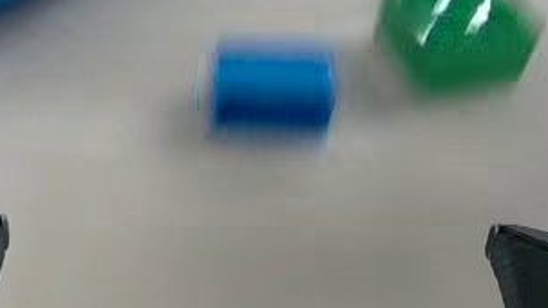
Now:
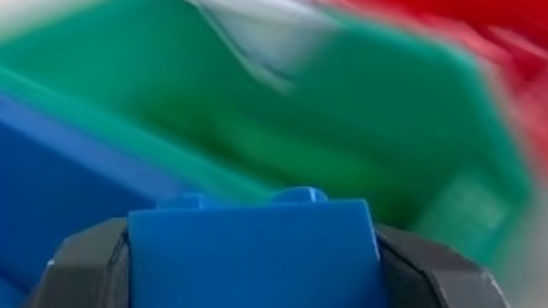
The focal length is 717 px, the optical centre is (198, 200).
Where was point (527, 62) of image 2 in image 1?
out of view
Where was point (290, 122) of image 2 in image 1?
out of view
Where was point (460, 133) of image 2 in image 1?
out of view
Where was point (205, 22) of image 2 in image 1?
out of view
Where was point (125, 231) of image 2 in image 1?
on the gripper
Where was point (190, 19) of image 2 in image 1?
out of view
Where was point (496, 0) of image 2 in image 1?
out of view
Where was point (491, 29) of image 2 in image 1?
out of view
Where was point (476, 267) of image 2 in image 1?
on the gripper
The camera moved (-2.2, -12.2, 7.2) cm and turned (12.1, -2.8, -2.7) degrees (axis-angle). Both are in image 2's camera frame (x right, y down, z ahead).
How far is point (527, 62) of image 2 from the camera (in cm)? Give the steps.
Same point in image 1: out of view, so can't triangulate
Estimated depth ≈ 32.5 cm
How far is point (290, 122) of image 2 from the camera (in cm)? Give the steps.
Same point in image 1: out of view, so can't triangulate
Estimated depth ≈ 28.9 cm
